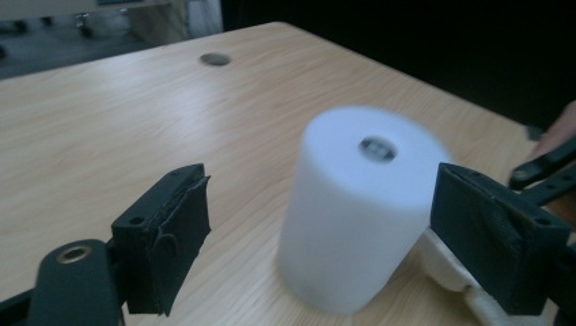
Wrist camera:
<question>Please report the distance between the lens and the white roll at (356, 209).</question>
<answer>0.140 m</answer>
<question>Please report the distance between the lens and the point at (181, 290).</question>
<answer>0.206 m</answer>
<question>Please report the distance between the lens and the point at (184, 31).</question>
<answer>1.589 m</answer>
<question>Please report the distance between the lens and the point at (492, 200).</question>
<answer>0.071 m</answer>
<question>Please report the distance between the lens and the point at (275, 310).</question>
<answer>0.205 m</answer>
<question>Please report the distance between the lens and the point at (364, 182).</question>
<answer>0.138 m</answer>
